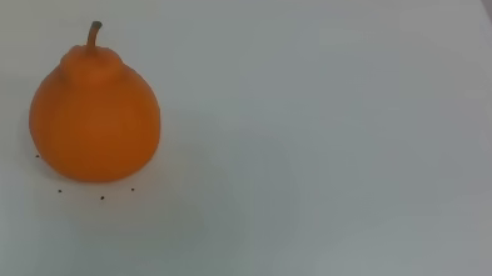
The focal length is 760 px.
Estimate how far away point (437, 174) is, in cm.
50.1
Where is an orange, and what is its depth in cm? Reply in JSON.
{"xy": [95, 109], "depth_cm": 44.4}
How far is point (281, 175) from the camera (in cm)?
49.7
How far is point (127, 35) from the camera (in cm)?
59.4
